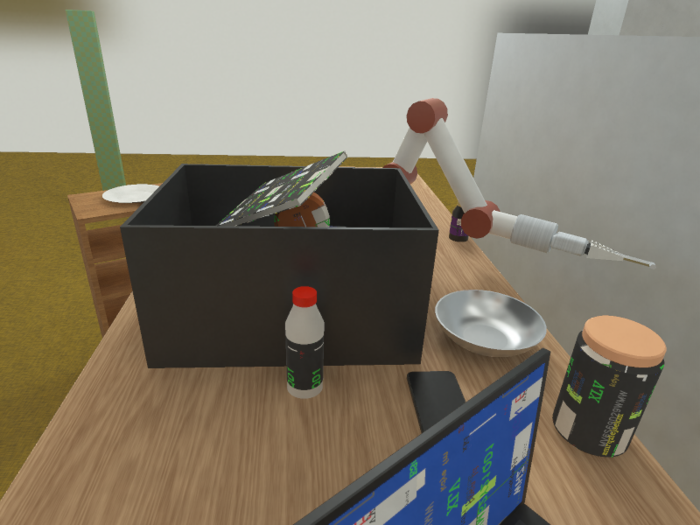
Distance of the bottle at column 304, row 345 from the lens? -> Approximately 0.582 meters.
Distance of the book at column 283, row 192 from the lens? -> Approximately 0.668 meters.
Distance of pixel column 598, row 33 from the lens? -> Approximately 1.683 meters.
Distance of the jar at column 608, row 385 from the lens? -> Approximately 0.508 meters.
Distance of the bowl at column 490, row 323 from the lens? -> Approximately 0.796 meters.
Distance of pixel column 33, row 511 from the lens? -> Approximately 0.465 meters.
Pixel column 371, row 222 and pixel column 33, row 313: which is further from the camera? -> Pixel column 33, row 313.
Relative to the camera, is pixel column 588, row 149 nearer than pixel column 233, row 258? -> No.
